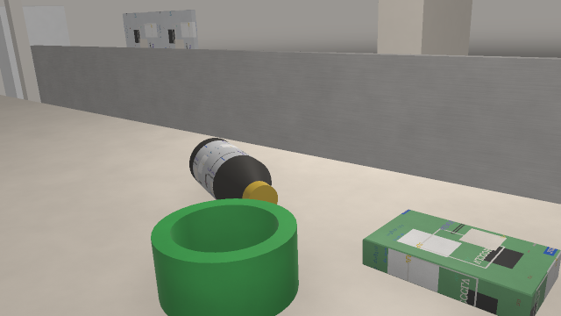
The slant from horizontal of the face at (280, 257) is 90°.
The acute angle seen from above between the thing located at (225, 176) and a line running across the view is 63°.
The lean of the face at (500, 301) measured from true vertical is 0°.
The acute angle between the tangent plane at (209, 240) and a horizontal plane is 90°.
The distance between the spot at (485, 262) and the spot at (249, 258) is 6.4 inches.
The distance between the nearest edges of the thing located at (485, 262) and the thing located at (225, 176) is 3.9 inches.
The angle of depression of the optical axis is 17°.
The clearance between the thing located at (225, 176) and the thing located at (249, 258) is 1.3 inches.
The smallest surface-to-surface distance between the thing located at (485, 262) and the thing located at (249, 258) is 2.1 inches.
